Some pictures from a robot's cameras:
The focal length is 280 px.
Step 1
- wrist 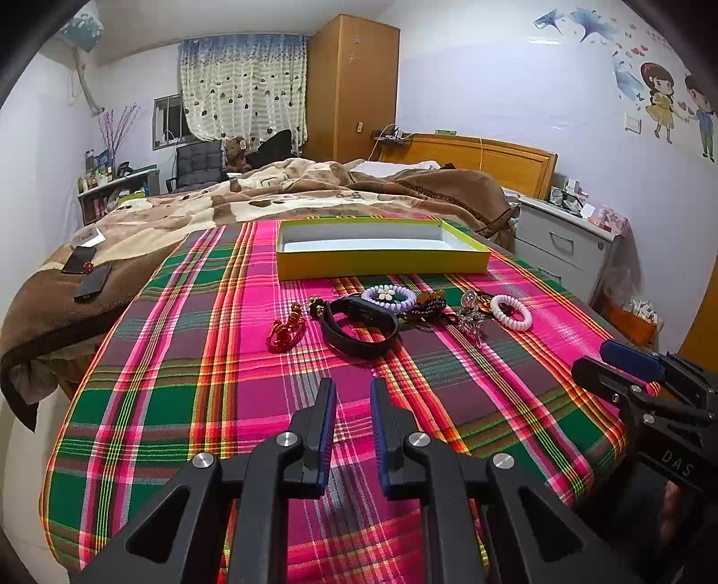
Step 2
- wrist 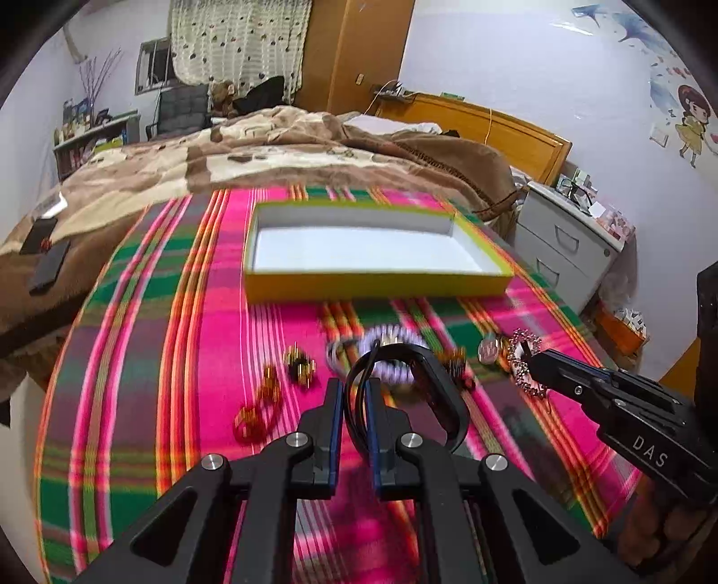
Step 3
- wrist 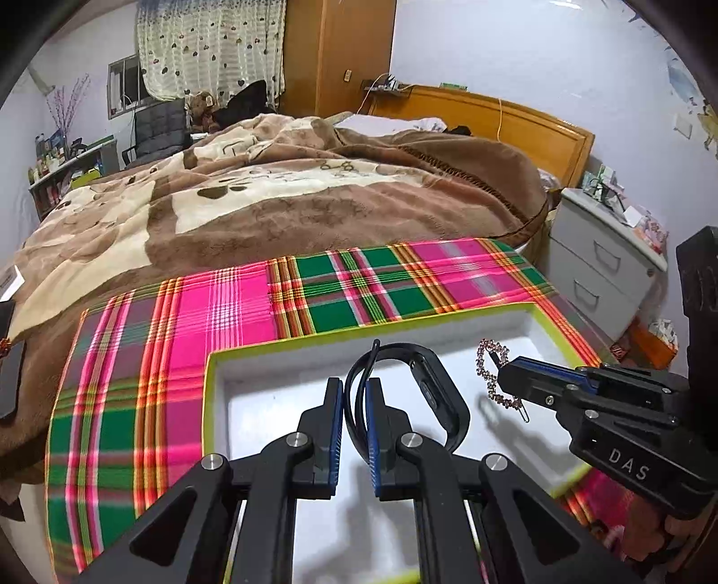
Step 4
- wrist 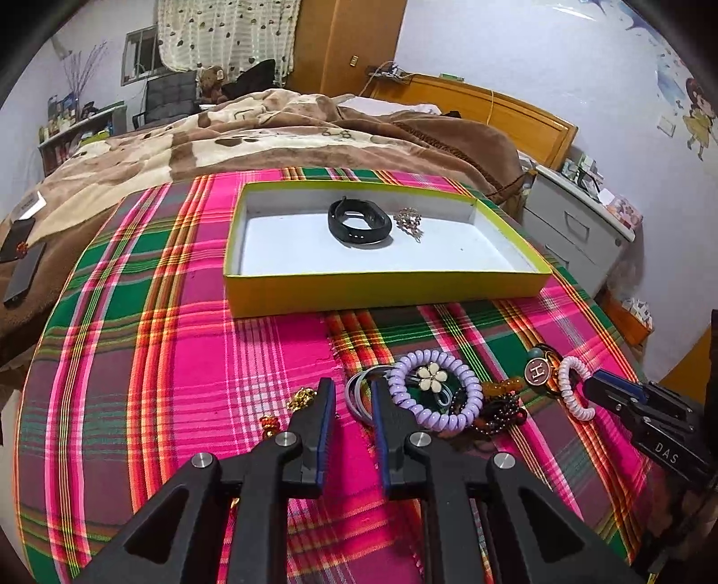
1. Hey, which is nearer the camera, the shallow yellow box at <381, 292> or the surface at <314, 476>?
The surface at <314, 476>
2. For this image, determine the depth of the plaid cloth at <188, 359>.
~5.4 inches
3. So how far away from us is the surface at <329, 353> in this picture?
~6.3 inches
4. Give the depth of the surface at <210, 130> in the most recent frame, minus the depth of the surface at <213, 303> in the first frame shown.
17.6 inches
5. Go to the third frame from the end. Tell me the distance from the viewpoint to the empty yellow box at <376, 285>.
~9.5 inches
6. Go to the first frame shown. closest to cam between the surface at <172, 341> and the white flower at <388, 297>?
The surface at <172, 341>
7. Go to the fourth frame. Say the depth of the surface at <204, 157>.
~21.0 inches
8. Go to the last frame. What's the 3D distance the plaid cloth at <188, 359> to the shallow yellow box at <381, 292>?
~5.0 inches
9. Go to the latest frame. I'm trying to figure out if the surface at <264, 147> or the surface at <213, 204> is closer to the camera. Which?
The surface at <213, 204>
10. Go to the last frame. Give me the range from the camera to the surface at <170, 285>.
~6.8 inches
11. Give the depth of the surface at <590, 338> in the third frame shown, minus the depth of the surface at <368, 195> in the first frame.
-33.4 inches
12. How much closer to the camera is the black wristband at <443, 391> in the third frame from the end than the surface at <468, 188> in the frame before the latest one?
21.3 inches
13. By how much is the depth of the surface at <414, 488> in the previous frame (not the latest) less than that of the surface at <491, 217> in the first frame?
32.3 inches
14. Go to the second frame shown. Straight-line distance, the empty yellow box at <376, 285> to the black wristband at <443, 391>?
~5.4 inches
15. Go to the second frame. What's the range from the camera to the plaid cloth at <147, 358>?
~6.4 inches
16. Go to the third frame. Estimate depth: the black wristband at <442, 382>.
~5.1 inches
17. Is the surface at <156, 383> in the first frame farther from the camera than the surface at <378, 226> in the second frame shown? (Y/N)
N
